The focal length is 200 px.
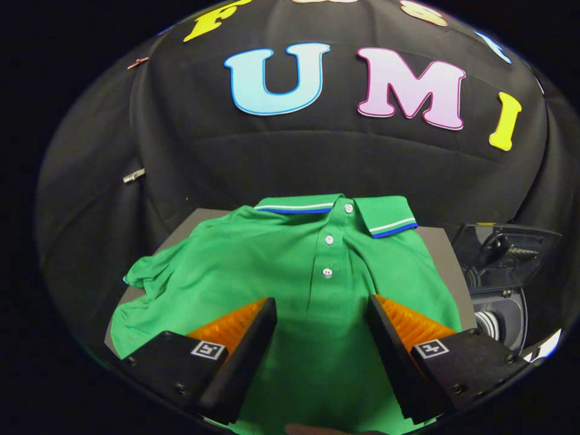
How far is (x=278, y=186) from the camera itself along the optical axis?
721 millimetres

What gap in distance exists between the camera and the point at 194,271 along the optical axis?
0.179 metres

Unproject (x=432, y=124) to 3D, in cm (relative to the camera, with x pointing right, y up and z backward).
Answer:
(42.3, 34.7, -43.2)

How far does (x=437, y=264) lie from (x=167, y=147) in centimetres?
96.8

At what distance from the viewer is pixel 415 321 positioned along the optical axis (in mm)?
85

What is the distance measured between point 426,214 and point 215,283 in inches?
30.46

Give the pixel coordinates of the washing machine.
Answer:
[500, 302]

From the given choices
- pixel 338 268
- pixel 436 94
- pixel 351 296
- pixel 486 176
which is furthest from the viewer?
pixel 486 176

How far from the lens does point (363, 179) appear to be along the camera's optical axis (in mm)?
627

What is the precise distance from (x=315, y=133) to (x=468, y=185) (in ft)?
1.998

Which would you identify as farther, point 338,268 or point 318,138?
point 318,138

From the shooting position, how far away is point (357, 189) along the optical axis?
2.149 feet

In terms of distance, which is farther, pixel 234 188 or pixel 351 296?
pixel 234 188

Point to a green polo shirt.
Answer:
[270,266]

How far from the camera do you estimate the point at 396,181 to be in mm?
597

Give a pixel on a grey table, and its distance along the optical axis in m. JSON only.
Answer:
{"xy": [446, 254], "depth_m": 0.173}

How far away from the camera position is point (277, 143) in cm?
61.1

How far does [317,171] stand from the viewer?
649 mm

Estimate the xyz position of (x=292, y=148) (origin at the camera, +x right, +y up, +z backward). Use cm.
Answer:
(0.2, 25.9, -61.3)

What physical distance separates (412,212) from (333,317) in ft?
2.273
